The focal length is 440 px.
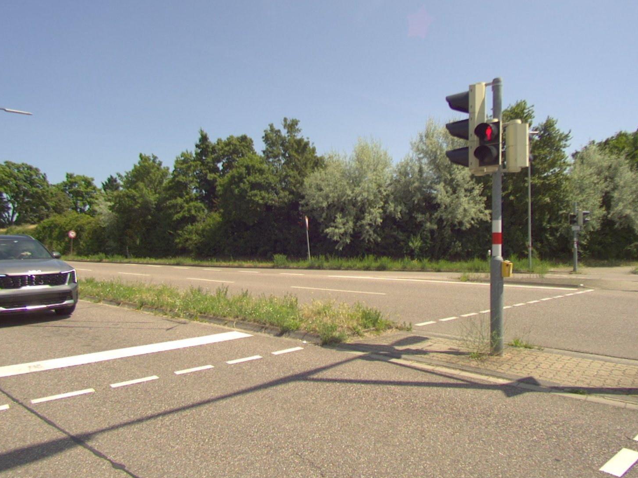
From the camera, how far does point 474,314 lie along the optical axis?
8.65 metres

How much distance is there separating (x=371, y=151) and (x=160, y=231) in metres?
18.3

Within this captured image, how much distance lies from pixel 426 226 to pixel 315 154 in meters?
11.7

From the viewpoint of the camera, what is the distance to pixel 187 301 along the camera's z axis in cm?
928

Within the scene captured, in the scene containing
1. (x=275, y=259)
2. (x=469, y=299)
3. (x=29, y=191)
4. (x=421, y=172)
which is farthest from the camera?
(x=29, y=191)

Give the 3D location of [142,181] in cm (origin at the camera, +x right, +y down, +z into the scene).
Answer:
(-1462, -461, 3569)

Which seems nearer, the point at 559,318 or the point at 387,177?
the point at 559,318

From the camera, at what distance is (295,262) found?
96.0 ft

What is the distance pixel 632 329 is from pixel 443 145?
2177cm

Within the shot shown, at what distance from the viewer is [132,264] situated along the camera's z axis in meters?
30.1

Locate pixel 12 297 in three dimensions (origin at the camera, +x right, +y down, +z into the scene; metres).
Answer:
(-5.56, 1.03, 7.73)

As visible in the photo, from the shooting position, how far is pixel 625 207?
25896mm

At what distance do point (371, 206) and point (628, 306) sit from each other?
1859 cm

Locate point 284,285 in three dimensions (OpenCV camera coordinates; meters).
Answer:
(-1.17, 1.54, 14.73)

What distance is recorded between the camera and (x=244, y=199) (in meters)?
29.4

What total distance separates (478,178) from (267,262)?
1483 cm

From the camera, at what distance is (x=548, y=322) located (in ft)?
25.7

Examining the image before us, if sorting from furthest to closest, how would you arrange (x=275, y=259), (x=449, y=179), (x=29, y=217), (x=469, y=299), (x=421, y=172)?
(x=29, y=217)
(x=275, y=259)
(x=421, y=172)
(x=449, y=179)
(x=469, y=299)

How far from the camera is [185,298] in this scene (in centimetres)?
989

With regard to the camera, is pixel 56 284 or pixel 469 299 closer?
pixel 56 284

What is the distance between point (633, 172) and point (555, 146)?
4312 millimetres

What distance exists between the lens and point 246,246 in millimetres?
31212

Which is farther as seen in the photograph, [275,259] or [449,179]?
[275,259]
